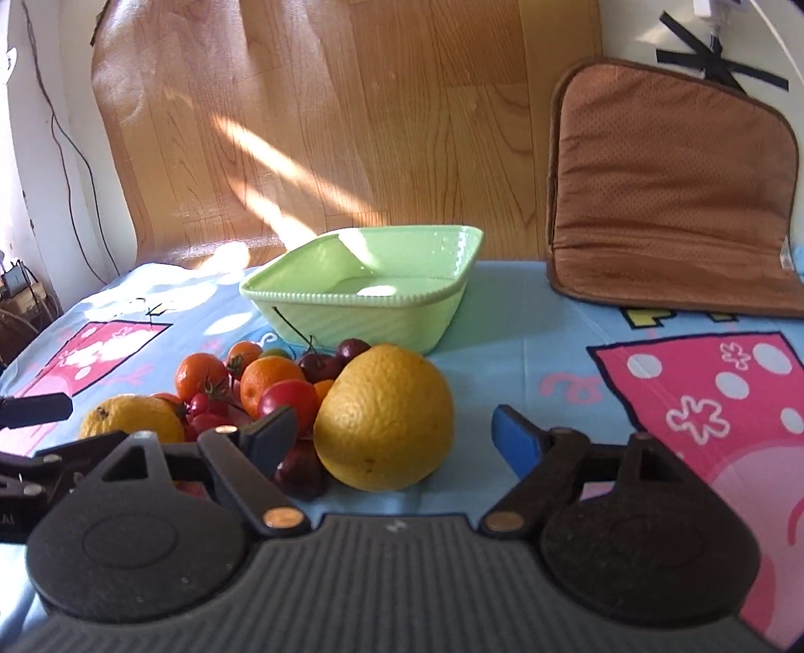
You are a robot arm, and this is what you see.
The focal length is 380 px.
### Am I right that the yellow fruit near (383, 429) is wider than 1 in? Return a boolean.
true

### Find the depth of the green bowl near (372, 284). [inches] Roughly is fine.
15 in from the camera.

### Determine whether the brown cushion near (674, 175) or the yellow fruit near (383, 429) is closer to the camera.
I'd say the yellow fruit.

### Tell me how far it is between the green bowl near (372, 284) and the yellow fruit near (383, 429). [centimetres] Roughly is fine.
~25 cm

